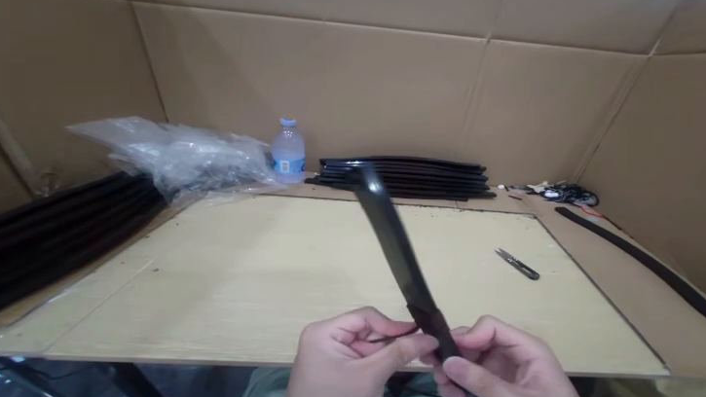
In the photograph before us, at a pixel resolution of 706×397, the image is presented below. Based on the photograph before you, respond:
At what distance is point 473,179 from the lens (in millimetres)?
729

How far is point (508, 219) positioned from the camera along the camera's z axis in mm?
630

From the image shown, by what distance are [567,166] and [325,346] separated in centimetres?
83.5

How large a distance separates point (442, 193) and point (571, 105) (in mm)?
407

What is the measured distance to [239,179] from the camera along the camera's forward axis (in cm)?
69.8

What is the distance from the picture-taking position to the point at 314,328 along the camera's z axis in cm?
23.0

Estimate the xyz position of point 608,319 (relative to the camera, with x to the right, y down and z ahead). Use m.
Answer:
(0.343, 0.217, 0.368)

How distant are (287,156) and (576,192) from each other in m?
0.737

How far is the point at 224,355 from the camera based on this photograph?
34.6 cm

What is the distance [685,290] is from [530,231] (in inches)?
10.11

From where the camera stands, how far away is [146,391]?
79.4cm

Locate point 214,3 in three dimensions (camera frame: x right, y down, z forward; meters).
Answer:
(-0.270, -0.519, 0.659)

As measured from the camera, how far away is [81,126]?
0.623 m

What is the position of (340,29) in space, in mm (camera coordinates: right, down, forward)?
(-22, -465, 643)

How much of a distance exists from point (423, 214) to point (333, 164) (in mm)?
273

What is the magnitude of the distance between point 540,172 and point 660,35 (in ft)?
1.422

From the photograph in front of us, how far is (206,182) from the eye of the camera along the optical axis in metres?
0.715

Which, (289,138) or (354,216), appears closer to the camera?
(354,216)

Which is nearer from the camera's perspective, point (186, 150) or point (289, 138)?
point (186, 150)

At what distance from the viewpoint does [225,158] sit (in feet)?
2.385
